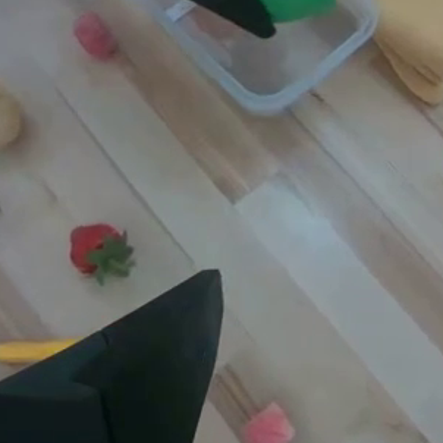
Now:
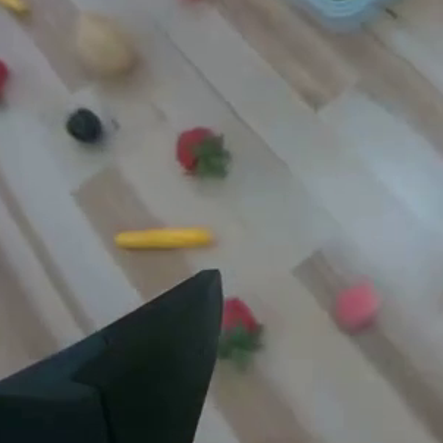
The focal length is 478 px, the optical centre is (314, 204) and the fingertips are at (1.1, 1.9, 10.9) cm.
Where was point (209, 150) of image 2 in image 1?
[110, 251]
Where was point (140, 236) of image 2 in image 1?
[24, 351]
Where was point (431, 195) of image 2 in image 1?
[348, 305]
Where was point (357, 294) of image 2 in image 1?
[268, 419]
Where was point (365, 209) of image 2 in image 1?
[280, 319]
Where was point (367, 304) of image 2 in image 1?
[278, 432]
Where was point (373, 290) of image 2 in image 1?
[284, 417]
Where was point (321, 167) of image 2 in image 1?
[235, 269]
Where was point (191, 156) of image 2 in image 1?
[89, 259]
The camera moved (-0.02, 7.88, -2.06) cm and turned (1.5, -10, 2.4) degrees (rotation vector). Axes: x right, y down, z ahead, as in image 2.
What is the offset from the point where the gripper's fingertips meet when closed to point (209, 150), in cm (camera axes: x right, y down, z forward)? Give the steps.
Same point in image 1: (110, 251)
Lens distortion: small
Corrected for the turn = (110, 251) rotated by (-1.5, 10, -2.4) degrees = (204, 267)
Disparity in y = 267 − 150 = 117 px
Pixels from centre = 267 − 204 = 63 px
Depth = (focal length × move down − pixels from centre × move ahead) / disparity = (478 × 7.88 − 63 × (-2.06)) / 117 = (3766.64 − (-129.78)) / 117 = 3896.42 / 117 = 33.3 cm
Right of the camera = (x − centre x) × depth / focal length = (209 − 314) × 33.3 / 478 = -7.3 cm
Down from the camera = (y − centre y) × depth / focal length = (150 − 204) × 33.3 / 478 = -3.8 cm
From the fingertips = (right, down, depth) − fingertips = (-7.3, -3.8, 33.3) − (1.1, 1.9, 10.9) = (-8.4, -5.7, 22.4) cm
Between the fingers? no
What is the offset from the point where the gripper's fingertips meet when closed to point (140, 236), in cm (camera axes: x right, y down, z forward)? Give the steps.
Same point in image 1: (24, 351)
Lens distortion: small
Corrected for the turn = (24, 351) rotated by (-1.5, 10, -2.4) degrees = (132, 362)
Disparity in y = 362 − 236 = 126 px
Pixels from centre = 362 − 204 = 158 px
Depth = (focal length × move down − pixels from centre × move ahead) / disparity = (478 × 7.88 − 158 × (-2.06)) / 126 = (3766.64 − (-325.48)) / 126 = 4092.12 / 126 = 32.5 cm
Right of the camera = (x − centre x) × depth / focal length = (140 − 314) × 32.5 / 478 = -11.8 cm
Down from the camera = (y − centre y) × depth / focal length = (236 − 204) × 32.5 / 478 = 2.2 cm
From the fingertips = (right, down, depth) − fingertips = (-11.8, 2.2, 32.5) − (1.1, 1.9, 10.9) = (-12.9, 0.3, 21.6) cm
Between the fingers? no
